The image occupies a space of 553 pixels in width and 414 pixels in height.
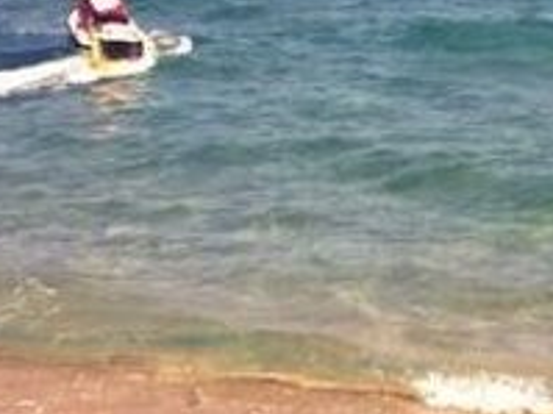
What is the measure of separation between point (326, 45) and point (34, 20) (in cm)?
955

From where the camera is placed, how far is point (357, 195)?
13300mm

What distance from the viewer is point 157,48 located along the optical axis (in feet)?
83.0

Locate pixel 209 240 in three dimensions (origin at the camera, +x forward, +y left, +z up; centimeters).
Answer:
(1204, 56, -29)

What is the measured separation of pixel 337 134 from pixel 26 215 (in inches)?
167

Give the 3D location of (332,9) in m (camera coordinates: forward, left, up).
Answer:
(29.16, -1.18, 4.18)

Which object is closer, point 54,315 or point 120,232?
point 54,315

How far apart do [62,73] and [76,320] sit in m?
13.5

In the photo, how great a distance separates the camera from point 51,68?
23.7 meters

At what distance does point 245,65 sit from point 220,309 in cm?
1282

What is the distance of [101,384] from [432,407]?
6.79 feet

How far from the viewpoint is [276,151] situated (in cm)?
1561

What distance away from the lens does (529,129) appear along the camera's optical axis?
15.9 meters

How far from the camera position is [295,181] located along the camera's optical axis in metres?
14.1

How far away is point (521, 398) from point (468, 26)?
1741cm

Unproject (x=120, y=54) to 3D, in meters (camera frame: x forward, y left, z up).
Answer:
(22.90, 2.49, 2.49)

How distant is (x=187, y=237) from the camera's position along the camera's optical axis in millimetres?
12204

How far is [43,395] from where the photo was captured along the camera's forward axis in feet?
27.6

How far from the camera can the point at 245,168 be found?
14954 millimetres
